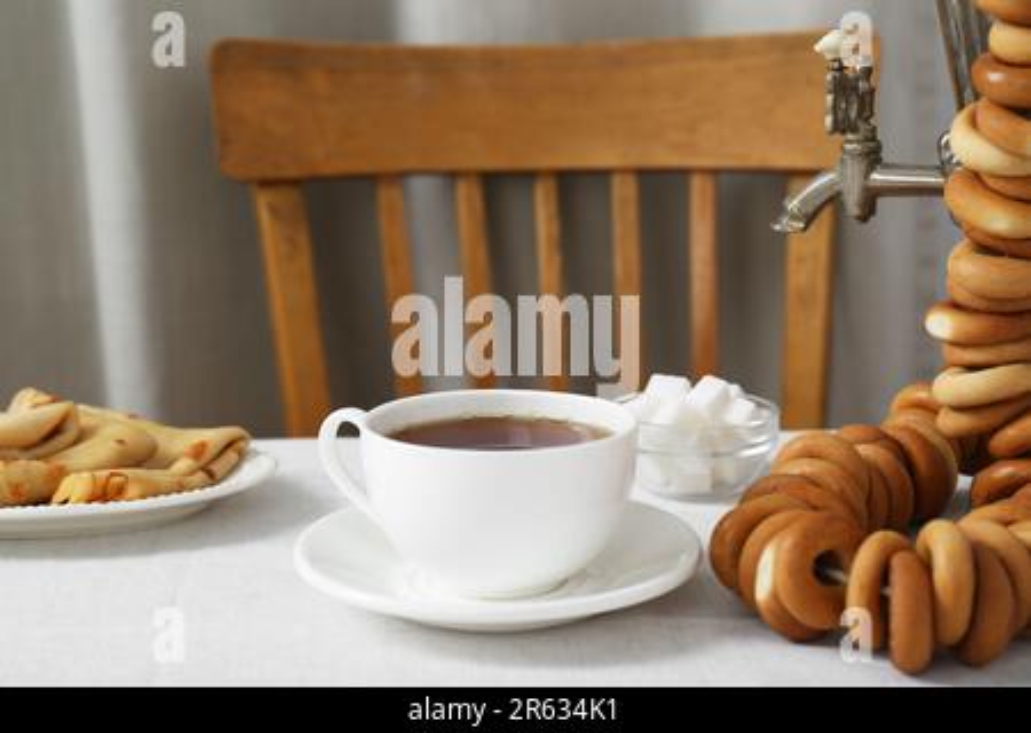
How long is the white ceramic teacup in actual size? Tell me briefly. 11.2 cm.
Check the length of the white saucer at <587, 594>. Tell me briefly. Looks like 15.5 cm.
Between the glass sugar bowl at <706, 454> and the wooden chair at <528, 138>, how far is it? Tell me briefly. The distance is about 49.5 cm.
